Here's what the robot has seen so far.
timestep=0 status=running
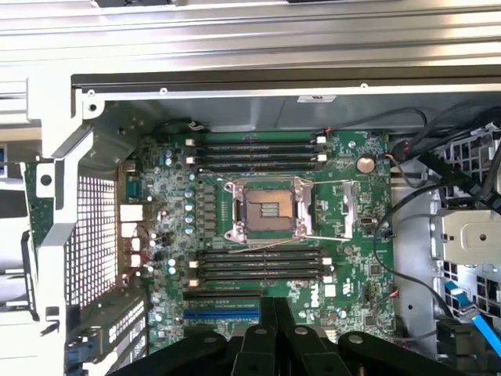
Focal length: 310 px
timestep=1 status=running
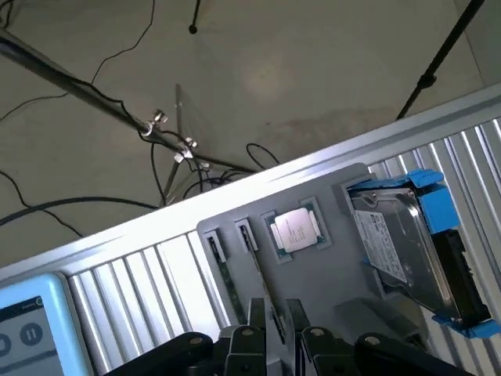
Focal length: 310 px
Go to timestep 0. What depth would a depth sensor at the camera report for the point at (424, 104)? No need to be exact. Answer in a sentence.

The camera sees the point at (424, 104) at a depth of 257 mm.

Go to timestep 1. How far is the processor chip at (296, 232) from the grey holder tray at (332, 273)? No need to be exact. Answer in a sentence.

As the crow flies, the processor chip at (296, 232) to the grey holder tray at (332, 273) is 67 mm.

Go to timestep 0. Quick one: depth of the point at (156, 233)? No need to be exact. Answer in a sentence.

The camera sees the point at (156, 233) at a depth of 354 mm.

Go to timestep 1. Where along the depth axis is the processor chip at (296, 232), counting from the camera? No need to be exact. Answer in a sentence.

Measured from the camera, the processor chip at (296, 232) is 335 mm away.

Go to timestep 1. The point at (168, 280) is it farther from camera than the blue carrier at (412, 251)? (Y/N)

Y

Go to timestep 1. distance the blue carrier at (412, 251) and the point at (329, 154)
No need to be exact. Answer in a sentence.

The blue carrier at (412, 251) and the point at (329, 154) are 165 mm apart.

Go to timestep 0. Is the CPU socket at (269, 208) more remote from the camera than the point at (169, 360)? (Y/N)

Y

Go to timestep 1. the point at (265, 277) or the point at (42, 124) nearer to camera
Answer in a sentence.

Of the two, the point at (265, 277) and the point at (42, 124), the one nearest the camera is the point at (265, 277).

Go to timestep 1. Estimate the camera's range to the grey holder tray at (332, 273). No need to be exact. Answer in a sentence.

The range from the camera to the grey holder tray at (332, 273) is 348 mm.

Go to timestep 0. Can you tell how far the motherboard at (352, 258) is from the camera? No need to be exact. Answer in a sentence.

Seen from the camera, the motherboard at (352, 258) lies at a depth of 356 mm.

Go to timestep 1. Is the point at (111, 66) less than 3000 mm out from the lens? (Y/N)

Y

